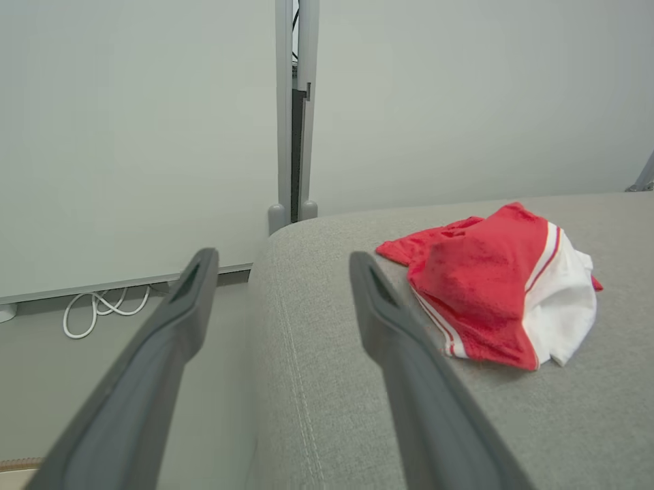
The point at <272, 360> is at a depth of 335 mm.
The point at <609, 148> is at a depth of 974 mm.
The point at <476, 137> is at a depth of 828 mm.
